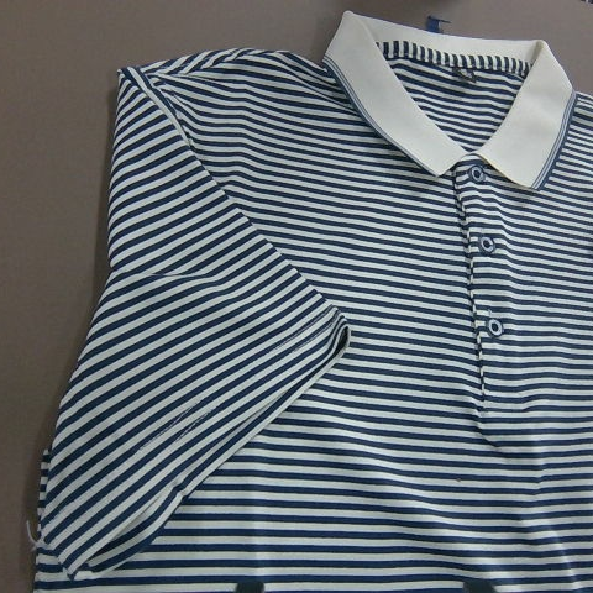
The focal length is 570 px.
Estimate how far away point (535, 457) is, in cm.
30.7
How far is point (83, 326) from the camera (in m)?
0.267
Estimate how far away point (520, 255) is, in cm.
35.3
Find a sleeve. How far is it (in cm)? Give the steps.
Location: (209, 334)
Edge pixels: (92, 321), (332, 365)
Span in pixels = √((332 − 92)² + (365 − 321)²) = 244 px
True span ≈ 11.5 cm
Distance = focal length × true span / span in pixels = 570 × 11.5 / 244 = 26.9 cm
